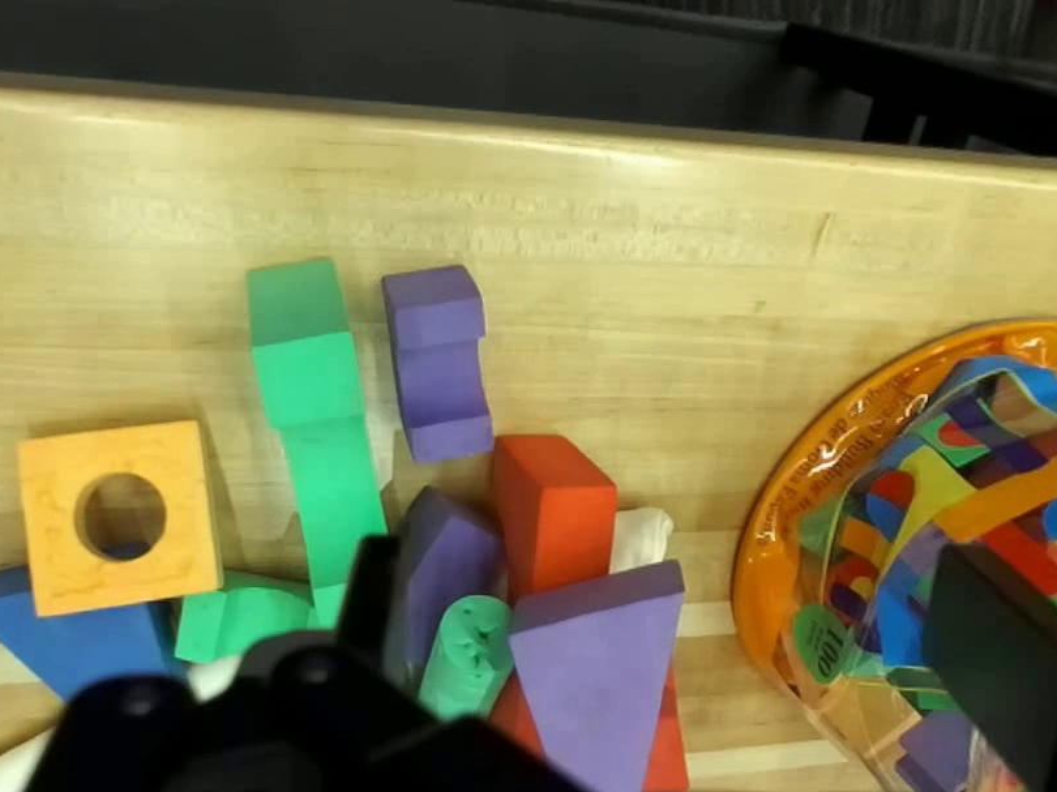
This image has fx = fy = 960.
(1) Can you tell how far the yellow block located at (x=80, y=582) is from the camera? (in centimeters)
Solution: roughly 40.0 centimeters
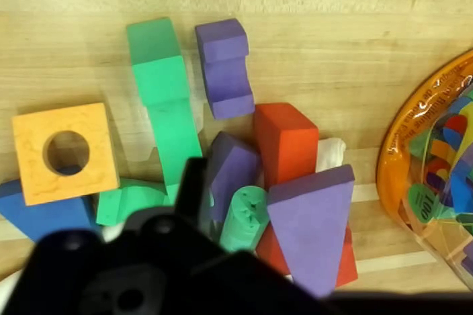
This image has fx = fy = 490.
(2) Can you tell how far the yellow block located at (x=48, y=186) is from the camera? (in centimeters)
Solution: roughly 40.3 centimeters
